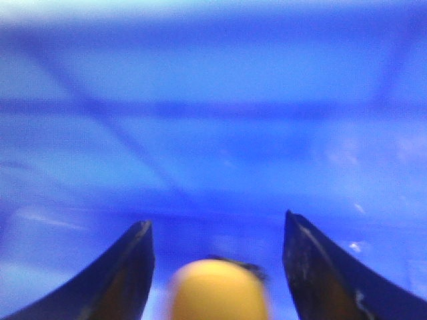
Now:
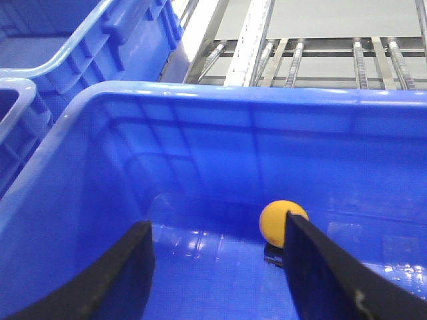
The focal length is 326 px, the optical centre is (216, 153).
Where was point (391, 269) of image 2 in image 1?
out of view
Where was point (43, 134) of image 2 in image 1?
out of view
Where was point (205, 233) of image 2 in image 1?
hidden
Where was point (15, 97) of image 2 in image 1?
out of view
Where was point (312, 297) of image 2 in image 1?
on the gripper
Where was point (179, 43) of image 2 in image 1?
out of view
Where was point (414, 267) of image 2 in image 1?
out of view
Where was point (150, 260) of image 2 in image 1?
on the gripper
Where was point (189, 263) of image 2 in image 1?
out of view
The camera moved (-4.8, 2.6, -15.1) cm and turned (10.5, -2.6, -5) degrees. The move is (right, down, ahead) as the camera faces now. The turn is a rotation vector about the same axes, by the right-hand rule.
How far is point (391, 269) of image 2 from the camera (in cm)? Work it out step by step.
Same point in image 1: out of view, so can't triangulate
Estimated depth ≈ 28.6 cm
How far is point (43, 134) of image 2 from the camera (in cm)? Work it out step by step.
Same point in image 1: out of view, so can't triangulate
Estimated depth ≈ 29.5 cm
